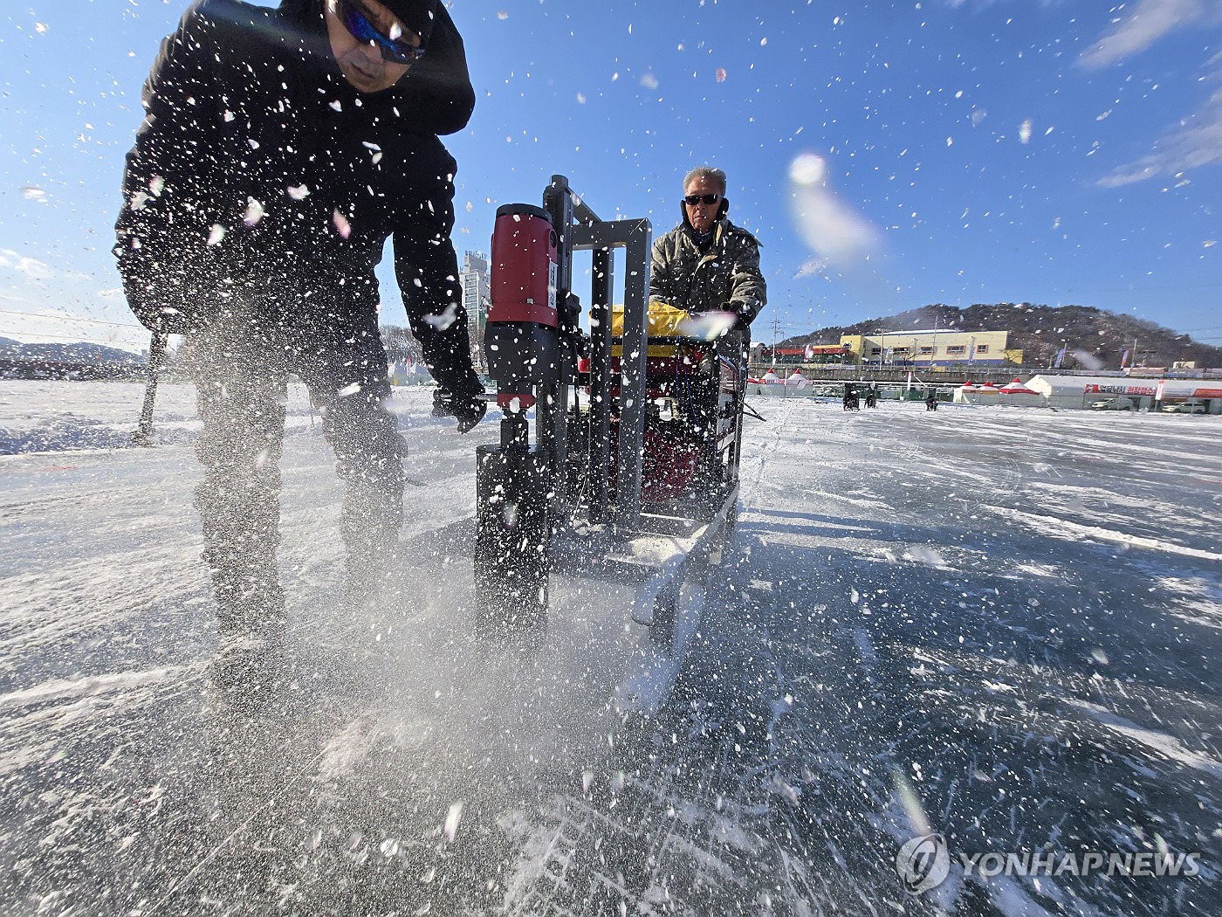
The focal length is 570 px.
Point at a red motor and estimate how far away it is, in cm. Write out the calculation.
Pixel: (523, 266)
Edges: (522, 204), (525, 321)
Apparent size = √((525 − 522)² + (321 − 204)²) = 117 px
Real size ≈ 25.5 cm
Distance from the camera = focal length × real size / apparent size = 570 × 25.5 / 117 = 124.2 cm
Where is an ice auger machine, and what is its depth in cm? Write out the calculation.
Pixel: (599, 424)
Edges: (566, 179), (654, 644)
Apparent size = √((654 − 566)² + (644 − 179)²) = 473 px
Real size ≈ 131.7 cm
Distance from the camera = focal length × real size / apparent size = 570 × 131.7 / 473 = 158.7 cm
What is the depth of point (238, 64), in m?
1.196
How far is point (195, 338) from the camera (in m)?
1.271
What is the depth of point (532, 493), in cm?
126.9
